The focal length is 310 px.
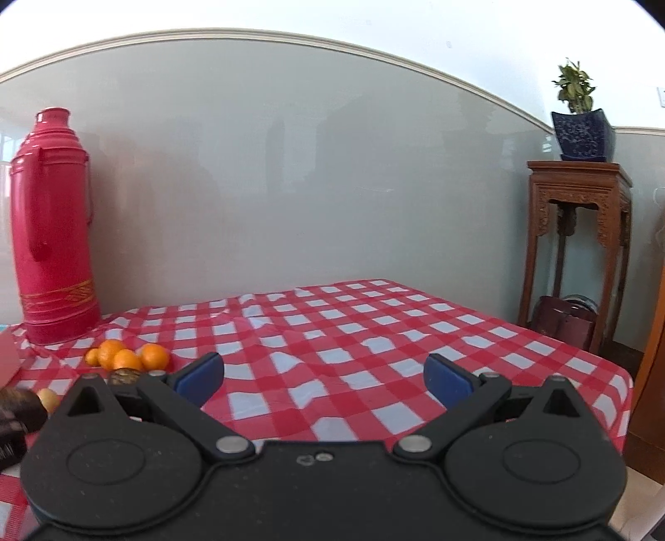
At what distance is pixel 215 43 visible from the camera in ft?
1.471

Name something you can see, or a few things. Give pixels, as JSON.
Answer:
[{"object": "red thermos", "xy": [52, 227]}, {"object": "potted plant", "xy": [582, 125]}, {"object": "carved stand", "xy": [604, 216]}]

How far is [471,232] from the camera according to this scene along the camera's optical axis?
792mm

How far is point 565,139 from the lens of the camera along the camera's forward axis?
621mm

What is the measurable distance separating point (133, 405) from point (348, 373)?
0.240 meters

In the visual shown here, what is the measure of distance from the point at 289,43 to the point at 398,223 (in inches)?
18.80

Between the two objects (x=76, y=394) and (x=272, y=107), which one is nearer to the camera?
(x=76, y=394)

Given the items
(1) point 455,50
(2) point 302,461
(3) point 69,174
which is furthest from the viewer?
(1) point 455,50

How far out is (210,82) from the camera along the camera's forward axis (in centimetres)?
46.9

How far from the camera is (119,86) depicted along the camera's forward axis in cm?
39.7

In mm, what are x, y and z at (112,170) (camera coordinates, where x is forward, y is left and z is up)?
(433, 383, 202)

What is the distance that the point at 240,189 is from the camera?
21.24 inches

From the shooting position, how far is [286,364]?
309 mm

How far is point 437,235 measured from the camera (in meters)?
0.741

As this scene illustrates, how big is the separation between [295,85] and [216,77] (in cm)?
16.1

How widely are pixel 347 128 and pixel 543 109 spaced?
3.219ft

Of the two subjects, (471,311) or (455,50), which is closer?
(471,311)

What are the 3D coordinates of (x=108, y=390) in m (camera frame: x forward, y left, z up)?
(0.069, 0.063, -0.031)
